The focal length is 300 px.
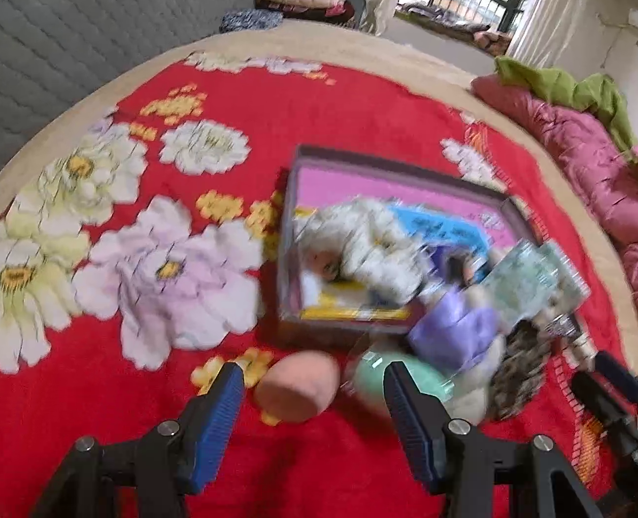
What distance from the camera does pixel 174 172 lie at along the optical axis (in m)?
0.280

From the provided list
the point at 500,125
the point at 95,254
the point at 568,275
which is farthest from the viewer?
the point at 500,125

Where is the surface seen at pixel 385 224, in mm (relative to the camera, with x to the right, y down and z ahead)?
(54, -29, 246)

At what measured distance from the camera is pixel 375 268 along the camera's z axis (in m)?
0.198

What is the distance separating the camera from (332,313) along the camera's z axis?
7.77 inches

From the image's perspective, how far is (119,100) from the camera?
1.268 feet

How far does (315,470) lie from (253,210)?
8.56 inches

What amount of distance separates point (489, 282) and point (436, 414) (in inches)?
7.64

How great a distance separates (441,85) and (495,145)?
470 mm

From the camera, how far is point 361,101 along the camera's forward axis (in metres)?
0.496

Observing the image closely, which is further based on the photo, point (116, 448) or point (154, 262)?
point (154, 262)

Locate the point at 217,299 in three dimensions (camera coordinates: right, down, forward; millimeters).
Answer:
(-68, 26, 194)

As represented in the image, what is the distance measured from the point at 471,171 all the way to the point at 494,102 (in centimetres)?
73.4

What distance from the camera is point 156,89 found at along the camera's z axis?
395mm

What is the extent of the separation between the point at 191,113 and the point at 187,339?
33.6cm

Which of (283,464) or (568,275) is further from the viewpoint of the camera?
(568,275)

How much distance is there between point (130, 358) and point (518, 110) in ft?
4.015

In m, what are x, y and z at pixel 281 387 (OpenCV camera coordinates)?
(-0.020, 0.068, 0.149)

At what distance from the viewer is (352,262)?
19.8cm

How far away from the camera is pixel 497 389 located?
0.164 meters

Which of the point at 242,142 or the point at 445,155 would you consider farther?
the point at 445,155

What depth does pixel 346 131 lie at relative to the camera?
0.415 meters

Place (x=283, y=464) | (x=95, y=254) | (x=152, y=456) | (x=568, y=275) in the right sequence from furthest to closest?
(x=568, y=275) > (x=95, y=254) > (x=283, y=464) > (x=152, y=456)
